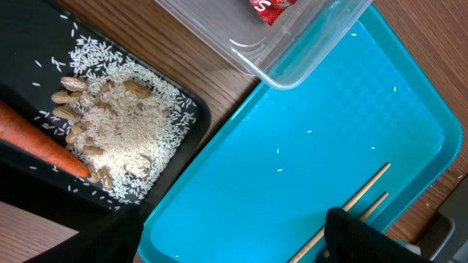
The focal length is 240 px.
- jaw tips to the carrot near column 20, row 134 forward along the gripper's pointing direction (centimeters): 12.9
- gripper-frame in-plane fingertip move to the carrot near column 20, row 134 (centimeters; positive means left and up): (+20.5, -2.8)
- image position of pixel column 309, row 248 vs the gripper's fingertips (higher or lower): lower
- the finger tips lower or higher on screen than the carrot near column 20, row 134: lower
